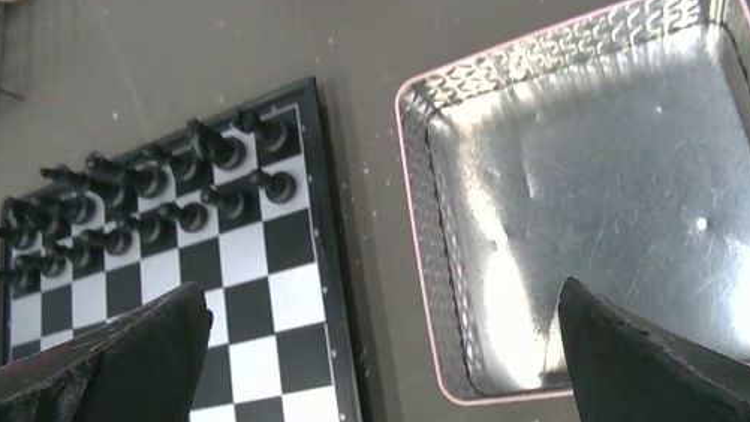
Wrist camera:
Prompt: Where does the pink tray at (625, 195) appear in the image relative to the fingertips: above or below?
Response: Above.

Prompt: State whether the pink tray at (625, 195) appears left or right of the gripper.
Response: Right.

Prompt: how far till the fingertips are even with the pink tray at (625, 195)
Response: Approx. 122 millimetres.

